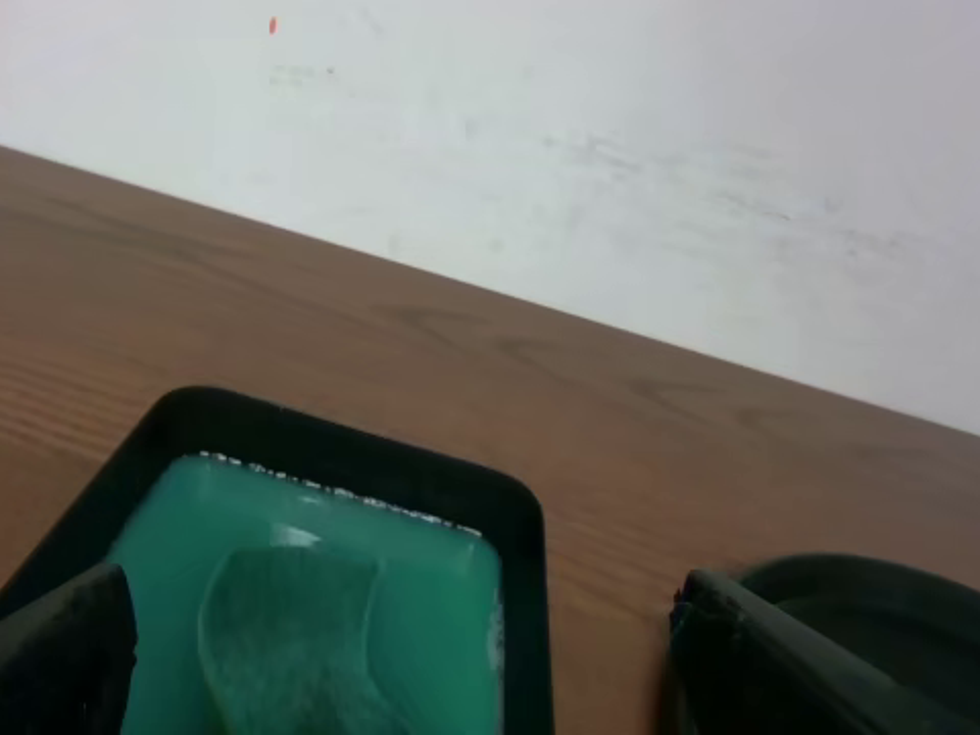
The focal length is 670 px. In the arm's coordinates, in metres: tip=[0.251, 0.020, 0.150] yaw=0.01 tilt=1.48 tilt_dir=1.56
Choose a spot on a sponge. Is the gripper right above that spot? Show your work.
Sponge: at (299, 633)
Where the gripper would land: below the picture
Offset right in the picture ≈ -0.001 m
Offset up in the picture ≈ 0.094 m
Picture right, in the arm's axes = (cos(yaw), sin(yaw)) = (cos(0.01), sin(0.01)) = (1.000, 0.010)
Picture up, in the arm's axes = (-sin(yaw), cos(yaw)) = (-0.010, 1.000)
Move = offset right · picture right + offset up · picture up = -0.001 · (1.000, 0.010) + 0.094 · (-0.010, 1.000) = (-0.002, 0.094) m
New position = tip + move = (0.251, 0.020) + (-0.002, 0.094) = (0.249, 0.114) m
Distance to move = √((-0.002)² + 0.094²) = 0.094 m
Lined up (within 0.02 m)? 0.094 ≥ 0.02, so no
